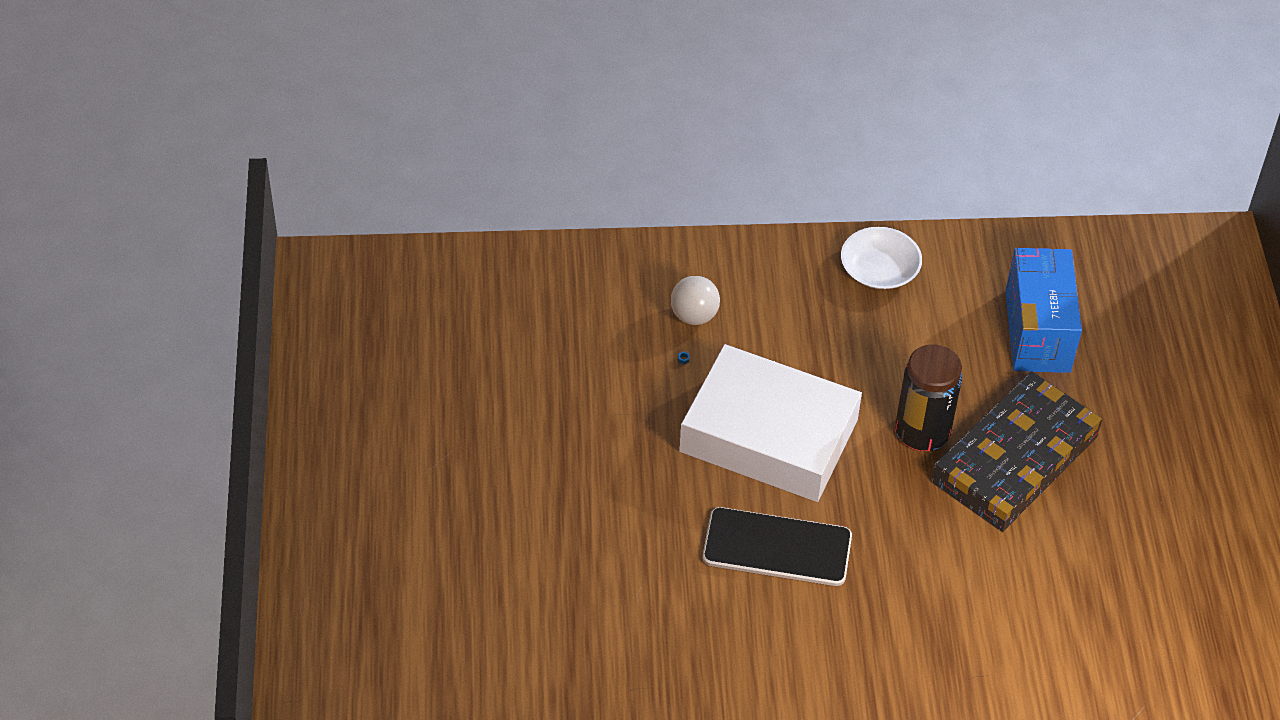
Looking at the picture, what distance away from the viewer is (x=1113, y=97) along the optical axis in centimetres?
426.8

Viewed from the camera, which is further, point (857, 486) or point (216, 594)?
point (216, 594)

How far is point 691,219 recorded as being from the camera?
13.340 feet

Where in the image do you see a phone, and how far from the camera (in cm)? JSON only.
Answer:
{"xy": [777, 546], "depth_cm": 260.5}

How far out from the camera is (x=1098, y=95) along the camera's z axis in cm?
427.0

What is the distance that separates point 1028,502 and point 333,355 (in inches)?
31.48

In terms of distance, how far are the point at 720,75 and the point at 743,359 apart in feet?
5.416

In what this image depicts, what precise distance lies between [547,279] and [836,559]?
1.665ft

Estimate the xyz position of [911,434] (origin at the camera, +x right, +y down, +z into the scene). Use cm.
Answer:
(30.0, 8.2, 267.6)

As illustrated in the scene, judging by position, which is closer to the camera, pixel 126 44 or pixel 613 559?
pixel 613 559

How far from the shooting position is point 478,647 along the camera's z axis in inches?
99.49

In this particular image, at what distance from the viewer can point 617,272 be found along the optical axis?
2.851 meters

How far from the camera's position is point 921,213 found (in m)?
4.086

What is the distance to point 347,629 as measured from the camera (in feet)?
8.324

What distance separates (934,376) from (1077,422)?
19.0cm

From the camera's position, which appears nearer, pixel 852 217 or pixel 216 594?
pixel 216 594

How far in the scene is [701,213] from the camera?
407.5cm

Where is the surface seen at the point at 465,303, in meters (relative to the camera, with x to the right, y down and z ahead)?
(-0.203, -0.066, 2.817)
